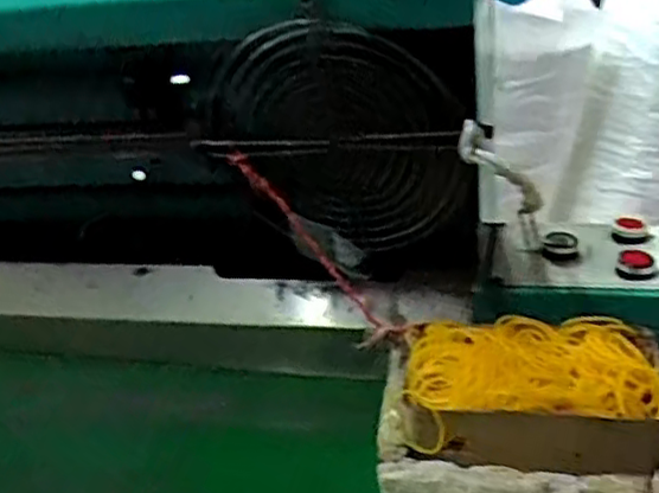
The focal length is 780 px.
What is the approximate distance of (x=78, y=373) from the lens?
0.694 metres

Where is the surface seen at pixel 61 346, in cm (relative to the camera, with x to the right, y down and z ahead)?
(-24.1, 9.0, 70.1)

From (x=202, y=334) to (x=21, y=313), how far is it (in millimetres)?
178

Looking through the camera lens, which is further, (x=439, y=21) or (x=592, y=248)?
(x=592, y=248)

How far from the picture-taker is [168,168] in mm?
635

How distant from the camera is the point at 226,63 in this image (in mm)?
563

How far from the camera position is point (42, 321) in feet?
2.329

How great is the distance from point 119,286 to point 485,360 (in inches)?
13.48

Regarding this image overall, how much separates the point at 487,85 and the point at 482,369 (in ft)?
4.161

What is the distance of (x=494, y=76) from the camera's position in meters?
1.619

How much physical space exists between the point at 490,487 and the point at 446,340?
109mm

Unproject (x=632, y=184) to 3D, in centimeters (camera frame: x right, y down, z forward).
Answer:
(64.1, -13.2, 164.6)

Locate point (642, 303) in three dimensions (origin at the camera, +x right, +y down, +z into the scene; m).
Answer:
(0.227, 0.042, 0.561)

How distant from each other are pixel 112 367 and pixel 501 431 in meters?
0.365

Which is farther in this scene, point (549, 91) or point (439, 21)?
point (549, 91)

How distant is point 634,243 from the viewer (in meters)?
0.613

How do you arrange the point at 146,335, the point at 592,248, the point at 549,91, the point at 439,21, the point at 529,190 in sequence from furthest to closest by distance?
1. the point at 549,91
2. the point at 146,335
3. the point at 592,248
4. the point at 529,190
5. the point at 439,21

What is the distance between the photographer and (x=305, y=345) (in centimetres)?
65.2

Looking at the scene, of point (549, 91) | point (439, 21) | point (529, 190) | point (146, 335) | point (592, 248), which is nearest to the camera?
point (439, 21)

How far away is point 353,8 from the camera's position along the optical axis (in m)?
0.494

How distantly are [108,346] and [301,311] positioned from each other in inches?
7.29

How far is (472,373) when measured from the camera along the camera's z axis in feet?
1.671

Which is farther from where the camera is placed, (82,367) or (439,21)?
(82,367)
